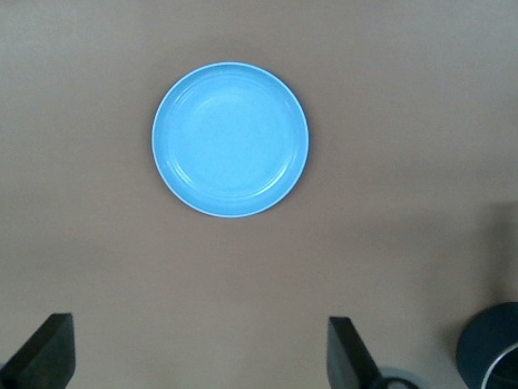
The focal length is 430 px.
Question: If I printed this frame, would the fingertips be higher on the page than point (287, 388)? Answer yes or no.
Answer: yes

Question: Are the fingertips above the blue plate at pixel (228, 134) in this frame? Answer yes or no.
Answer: no

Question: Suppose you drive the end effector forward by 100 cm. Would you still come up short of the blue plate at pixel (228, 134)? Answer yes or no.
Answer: no

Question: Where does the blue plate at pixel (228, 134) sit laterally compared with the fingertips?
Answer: 0.9 cm right

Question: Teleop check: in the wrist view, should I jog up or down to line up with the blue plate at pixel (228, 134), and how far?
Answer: 5.9 cm up

